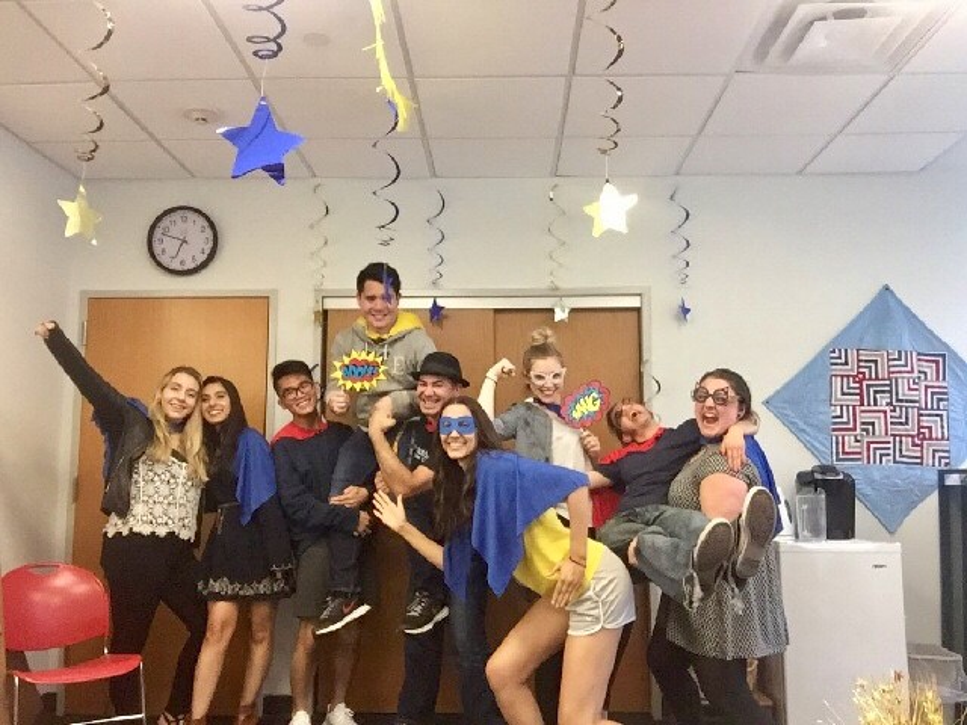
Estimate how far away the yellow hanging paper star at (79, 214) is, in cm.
286.3
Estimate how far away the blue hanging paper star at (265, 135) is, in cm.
229.3
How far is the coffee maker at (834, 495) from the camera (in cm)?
380.8
